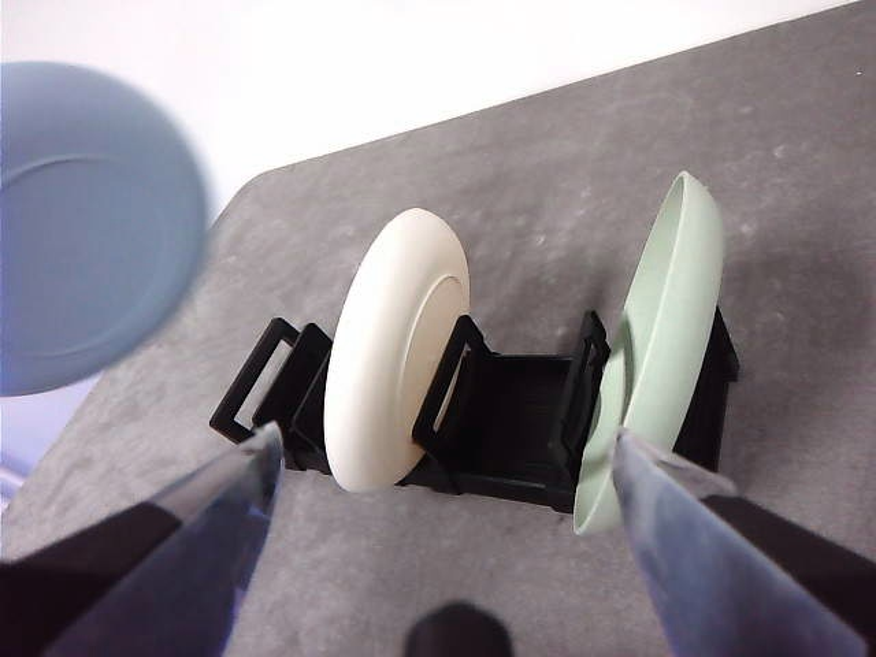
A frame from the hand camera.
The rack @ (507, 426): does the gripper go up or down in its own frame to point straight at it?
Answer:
Down.
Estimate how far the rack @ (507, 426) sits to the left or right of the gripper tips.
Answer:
Right: 4.5 cm.
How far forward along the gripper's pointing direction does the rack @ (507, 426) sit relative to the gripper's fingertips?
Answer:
About 29.5 cm.
